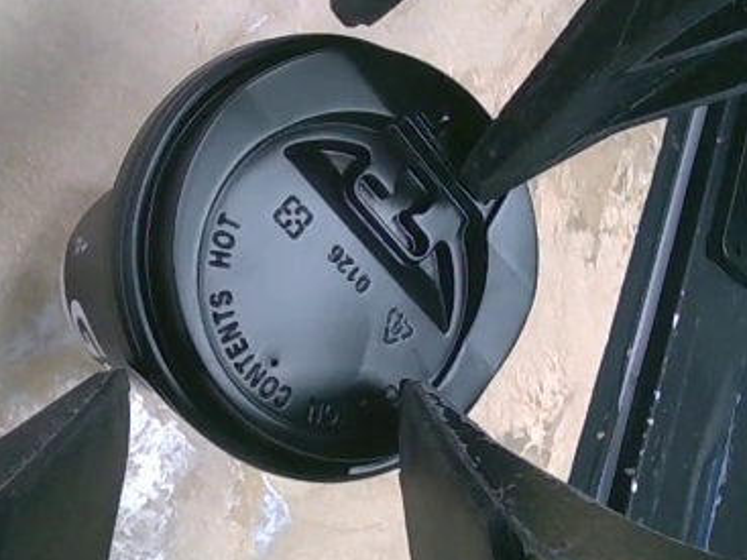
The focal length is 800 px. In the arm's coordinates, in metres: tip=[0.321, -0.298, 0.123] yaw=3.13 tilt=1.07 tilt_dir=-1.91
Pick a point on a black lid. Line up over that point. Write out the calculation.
Black lid: pixel (324, 261)
Where the gripper would land: (260, 394)
Gap right in the picture ~ 0.010 m
Gap up in the picture ~ 0.025 m
Picture right, in the arm's axes = (cos(yaw), sin(yaw)) = (cos(3.13), sin(3.13)) = (-1.000, 0.012)
Picture up, in the arm's axes = (-sin(yaw), cos(yaw)) = (-0.012, -1.000)
Move = gap right * picture right + gap up * picture up = 0.010 * (-1.000, 0.012) + 0.025 * (-0.012, -1.000) = (-0.010, -0.025) m
Goal = tip + move = (0.321, -0.298) + (-0.010, -0.025) = (0.311, -0.323) m
Length of the move = sqrt((-0.010)**2 + (-0.025)**2) = 0.027 m
Lined up already (within 0.02 m)? 0.027 >= 0.02, so no
